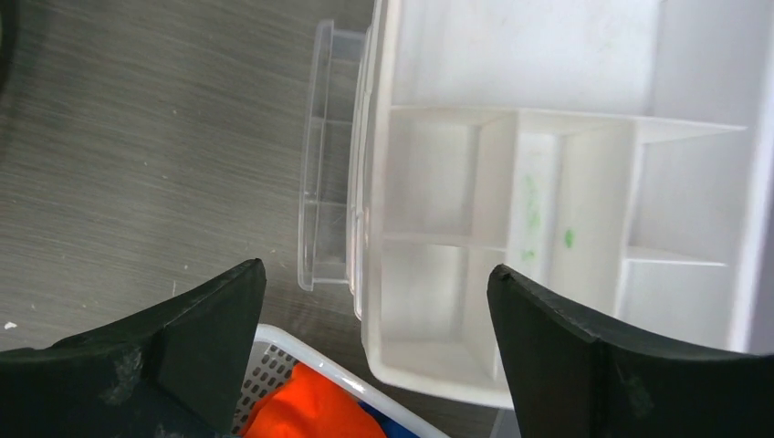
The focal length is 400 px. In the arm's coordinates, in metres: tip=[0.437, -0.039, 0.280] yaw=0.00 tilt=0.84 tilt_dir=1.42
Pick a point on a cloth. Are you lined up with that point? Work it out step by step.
Cloth: pixel (310, 410)
Going straight down, the gripper lands at: (337, 230)
Gap right in the picture ≈ -0.028 m
Gap up in the picture ≈ -0.145 m
Picture right, in the arm's axes = (cos(yaw), sin(yaw)) = (cos(0.00), sin(0.00)) = (1.000, 0.000)
Picture up, in the arm's axes = (-sin(yaw), cos(yaw)) = (0.000, 1.000)
Move = gap right * picture right + gap up * picture up = -0.028 * (1.000, 0.000) + (-0.145) * (0.000, 1.000) = (-0.028, -0.145) m
Target = tip + move = (0.437, -0.039) + (-0.028, -0.145) = (0.409, -0.184) m
Distance to move = sqrt((-0.028)^2 + (-0.145)^2) = 0.148 m
Lined up (within 0.02 m)? 0.148 >= 0.02, so no
